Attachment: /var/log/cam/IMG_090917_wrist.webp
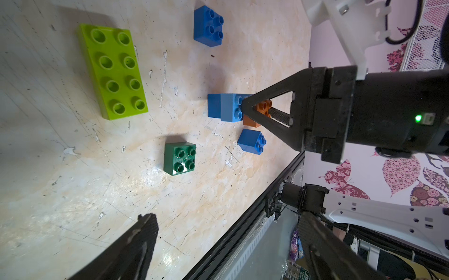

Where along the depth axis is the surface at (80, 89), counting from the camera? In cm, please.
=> Around 12.2 centimeters.
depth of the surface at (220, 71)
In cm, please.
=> Roughly 24.0 centimeters.
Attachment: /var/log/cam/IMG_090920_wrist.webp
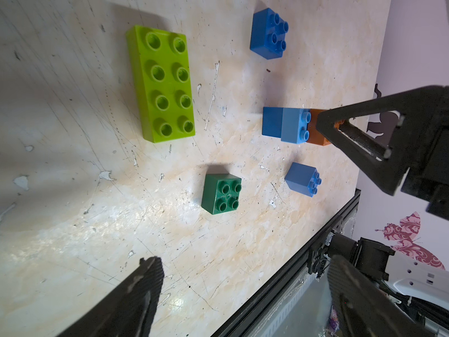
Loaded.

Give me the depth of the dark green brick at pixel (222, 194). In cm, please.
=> Roughly 17.9 centimeters.
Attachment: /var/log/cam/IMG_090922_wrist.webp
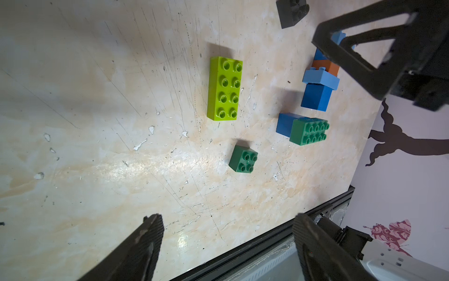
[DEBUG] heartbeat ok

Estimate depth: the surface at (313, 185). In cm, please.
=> It's about 42.8 centimeters away.
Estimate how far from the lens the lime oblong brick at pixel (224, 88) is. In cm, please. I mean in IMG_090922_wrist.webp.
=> 17.3 centimeters from the camera.
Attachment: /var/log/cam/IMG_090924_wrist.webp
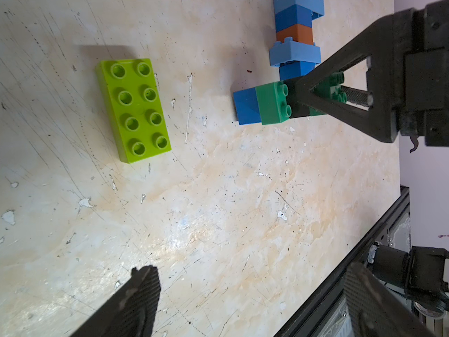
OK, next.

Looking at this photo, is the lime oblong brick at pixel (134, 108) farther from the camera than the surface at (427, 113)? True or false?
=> true
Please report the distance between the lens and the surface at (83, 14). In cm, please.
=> Somewhere near 15.6 centimeters.
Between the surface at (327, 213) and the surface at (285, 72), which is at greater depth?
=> The more distant is the surface at (327, 213).
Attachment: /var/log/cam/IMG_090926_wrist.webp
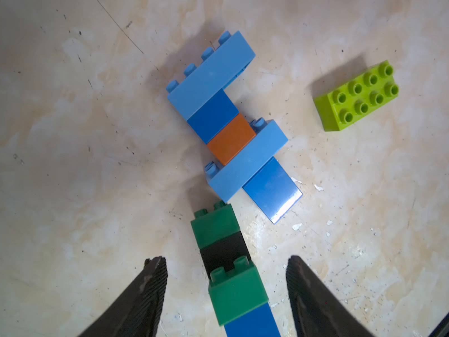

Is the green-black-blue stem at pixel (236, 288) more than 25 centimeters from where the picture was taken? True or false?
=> false
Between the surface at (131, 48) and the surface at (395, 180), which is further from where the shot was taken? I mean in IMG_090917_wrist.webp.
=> I think the surface at (395, 180).
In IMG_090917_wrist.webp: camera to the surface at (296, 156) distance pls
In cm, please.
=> It's 67.6 centimeters away.
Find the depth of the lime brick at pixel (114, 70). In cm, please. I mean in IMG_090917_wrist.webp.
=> 12.1 centimeters.
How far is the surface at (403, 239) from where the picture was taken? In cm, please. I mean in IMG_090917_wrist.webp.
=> Depth: 28.4 centimeters.
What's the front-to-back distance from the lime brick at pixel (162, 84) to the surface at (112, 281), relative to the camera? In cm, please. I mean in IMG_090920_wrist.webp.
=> 2.9 centimeters behind.
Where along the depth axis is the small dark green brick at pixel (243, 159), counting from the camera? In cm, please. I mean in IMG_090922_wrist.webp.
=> Close to 22.0 centimeters.
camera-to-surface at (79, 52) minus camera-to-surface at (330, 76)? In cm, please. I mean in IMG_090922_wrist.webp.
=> Depth difference is -14.3 centimeters.
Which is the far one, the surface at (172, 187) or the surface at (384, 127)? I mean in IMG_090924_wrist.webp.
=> The surface at (172, 187), by depth.
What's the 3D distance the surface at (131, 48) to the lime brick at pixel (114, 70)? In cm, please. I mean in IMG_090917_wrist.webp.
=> It comes to 2.3 centimeters.
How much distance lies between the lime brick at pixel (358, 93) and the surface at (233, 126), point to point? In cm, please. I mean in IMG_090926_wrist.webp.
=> I'd say 11.2 centimeters.
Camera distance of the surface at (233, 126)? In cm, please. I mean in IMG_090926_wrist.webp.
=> That's 12.6 centimeters.
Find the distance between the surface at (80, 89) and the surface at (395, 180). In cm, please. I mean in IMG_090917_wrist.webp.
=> About 88.8 centimeters apart.
